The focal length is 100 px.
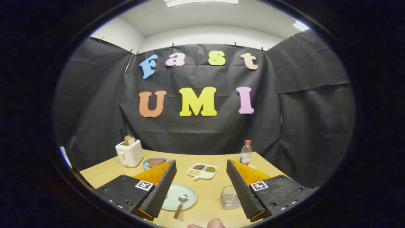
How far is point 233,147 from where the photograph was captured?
3.087ft

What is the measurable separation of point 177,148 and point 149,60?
1384 millimetres

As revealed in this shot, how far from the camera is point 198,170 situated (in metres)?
0.52

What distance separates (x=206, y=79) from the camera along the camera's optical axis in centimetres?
101.5

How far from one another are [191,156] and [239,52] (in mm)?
1505

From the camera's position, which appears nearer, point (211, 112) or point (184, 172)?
point (184, 172)

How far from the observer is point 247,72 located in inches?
39.99

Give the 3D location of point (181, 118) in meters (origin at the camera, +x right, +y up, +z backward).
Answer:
(-0.235, -0.023, -0.975)

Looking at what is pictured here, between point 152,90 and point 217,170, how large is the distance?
1092mm

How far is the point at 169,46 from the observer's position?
3.596ft

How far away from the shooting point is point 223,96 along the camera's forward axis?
3.264ft

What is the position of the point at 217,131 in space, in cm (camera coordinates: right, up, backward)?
(12.1, -16.4, -95.4)

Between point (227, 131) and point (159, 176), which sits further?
point (227, 131)

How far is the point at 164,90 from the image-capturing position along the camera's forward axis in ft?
3.31

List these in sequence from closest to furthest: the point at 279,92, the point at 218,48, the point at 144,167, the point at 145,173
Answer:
the point at 145,173 < the point at 144,167 < the point at 279,92 < the point at 218,48

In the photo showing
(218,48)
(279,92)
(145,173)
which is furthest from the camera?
(218,48)

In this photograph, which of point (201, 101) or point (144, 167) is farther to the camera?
point (201, 101)

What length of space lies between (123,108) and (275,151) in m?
1.90

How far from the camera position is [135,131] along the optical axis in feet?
3.10

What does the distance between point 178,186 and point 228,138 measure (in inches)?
28.08

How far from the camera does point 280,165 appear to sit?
75.0 centimetres

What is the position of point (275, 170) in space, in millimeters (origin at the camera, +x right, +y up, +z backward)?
(415, -370, -401)

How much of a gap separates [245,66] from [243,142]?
1002 millimetres
